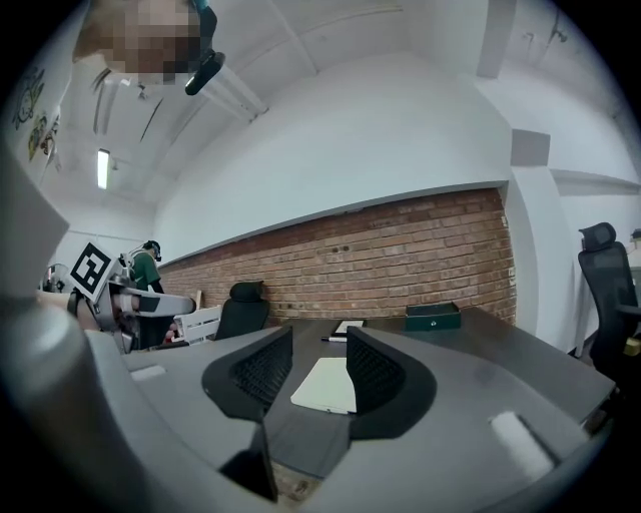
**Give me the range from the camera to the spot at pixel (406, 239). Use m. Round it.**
Around 0.80 metres.

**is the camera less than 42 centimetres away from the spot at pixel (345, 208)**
Nope.

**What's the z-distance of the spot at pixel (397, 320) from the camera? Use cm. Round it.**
Around 73 centimetres.

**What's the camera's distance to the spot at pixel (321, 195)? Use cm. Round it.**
Around 88 centimetres.

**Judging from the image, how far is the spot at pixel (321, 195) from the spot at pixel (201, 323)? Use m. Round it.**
Around 1.34 metres.

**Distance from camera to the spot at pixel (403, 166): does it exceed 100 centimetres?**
Nope.

